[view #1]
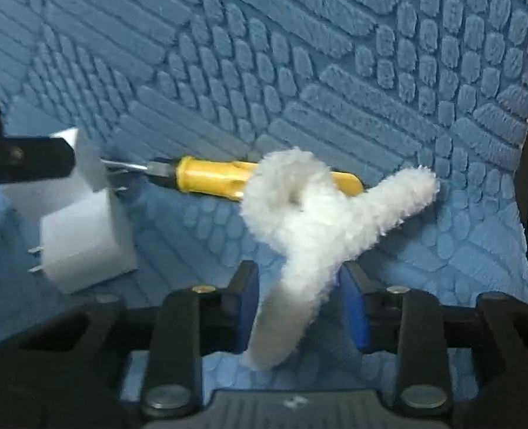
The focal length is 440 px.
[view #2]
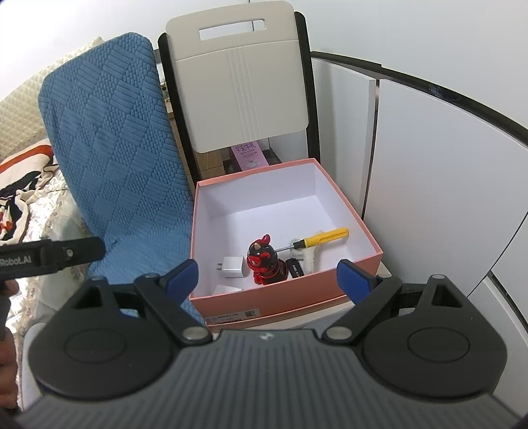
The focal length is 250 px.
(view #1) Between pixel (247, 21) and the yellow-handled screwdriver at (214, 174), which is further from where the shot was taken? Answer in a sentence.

The yellow-handled screwdriver at (214, 174) is the more distant one.

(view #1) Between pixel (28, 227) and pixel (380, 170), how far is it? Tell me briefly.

Roughly 187 mm in a straight line.

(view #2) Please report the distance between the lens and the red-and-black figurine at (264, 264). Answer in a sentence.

That's 424 mm.

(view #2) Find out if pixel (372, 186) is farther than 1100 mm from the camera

No.

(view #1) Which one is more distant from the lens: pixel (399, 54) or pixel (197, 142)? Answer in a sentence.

I think pixel (197, 142).

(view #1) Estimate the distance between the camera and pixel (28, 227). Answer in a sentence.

Pixel (28, 227) sits about 217 mm away.

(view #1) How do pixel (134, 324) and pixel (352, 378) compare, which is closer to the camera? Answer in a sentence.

The closer one is pixel (134, 324).

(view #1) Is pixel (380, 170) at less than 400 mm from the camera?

Yes.

